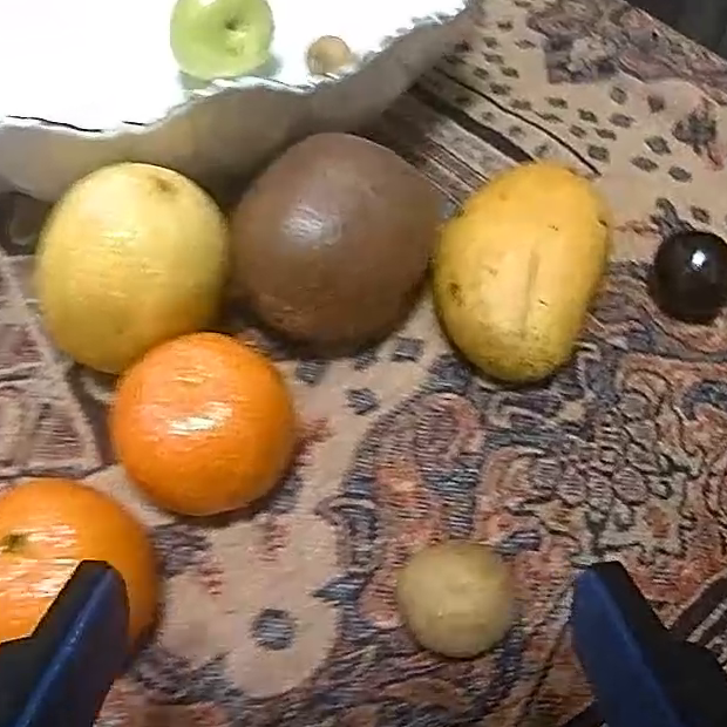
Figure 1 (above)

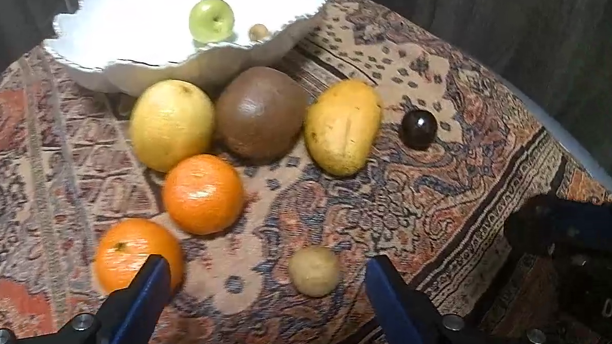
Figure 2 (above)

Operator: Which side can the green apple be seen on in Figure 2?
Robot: left
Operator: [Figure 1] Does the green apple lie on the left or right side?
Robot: left
